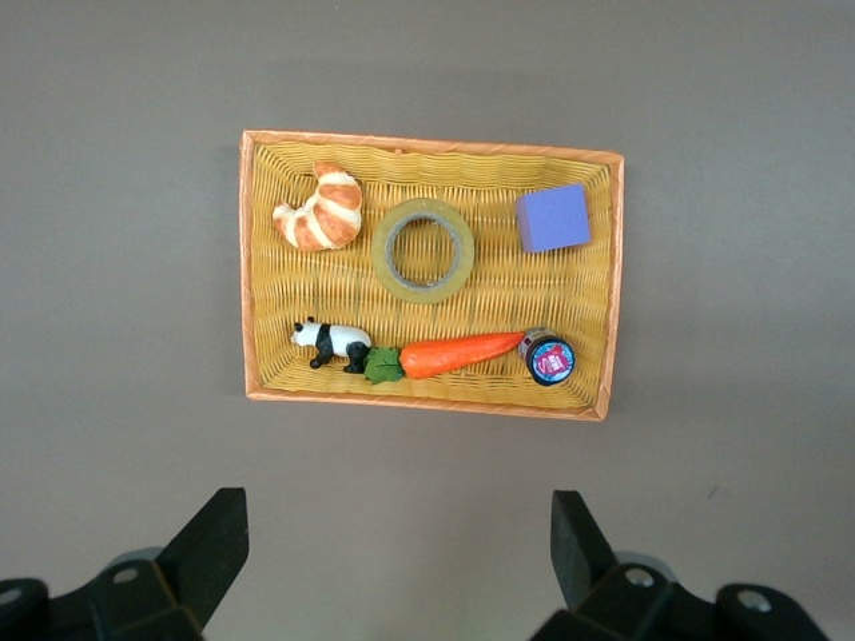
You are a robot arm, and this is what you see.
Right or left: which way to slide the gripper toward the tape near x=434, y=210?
right

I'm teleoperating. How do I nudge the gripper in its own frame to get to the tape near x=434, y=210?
Right: 1.3 centimeters, up: 15.0 centimeters, forward: 39.7 centimeters

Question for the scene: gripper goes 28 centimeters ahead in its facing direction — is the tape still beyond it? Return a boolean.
True

